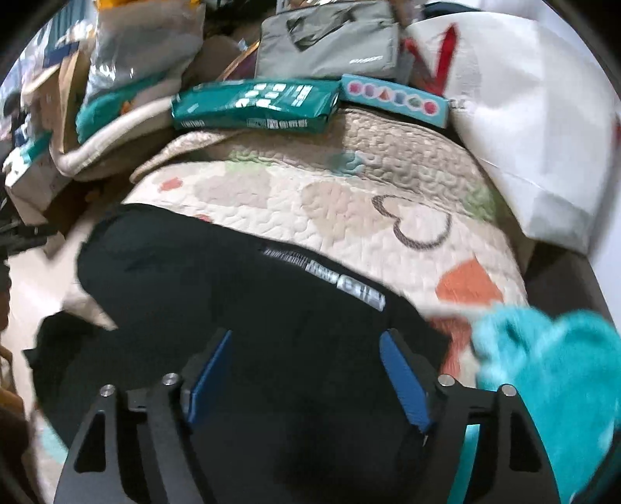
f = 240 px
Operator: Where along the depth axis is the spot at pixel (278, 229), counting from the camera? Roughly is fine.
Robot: approximately 29 cm
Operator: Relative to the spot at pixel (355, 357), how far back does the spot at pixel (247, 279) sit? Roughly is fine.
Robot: approximately 4 cm
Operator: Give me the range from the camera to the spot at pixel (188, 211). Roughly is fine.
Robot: approximately 30 cm
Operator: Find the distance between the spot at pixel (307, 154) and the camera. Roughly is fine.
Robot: approximately 37 cm
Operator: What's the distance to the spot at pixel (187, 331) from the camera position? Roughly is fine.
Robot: approximately 20 cm
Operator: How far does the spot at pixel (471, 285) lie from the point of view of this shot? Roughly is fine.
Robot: approximately 25 cm
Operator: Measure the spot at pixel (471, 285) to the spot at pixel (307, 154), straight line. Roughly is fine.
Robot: approximately 32 cm
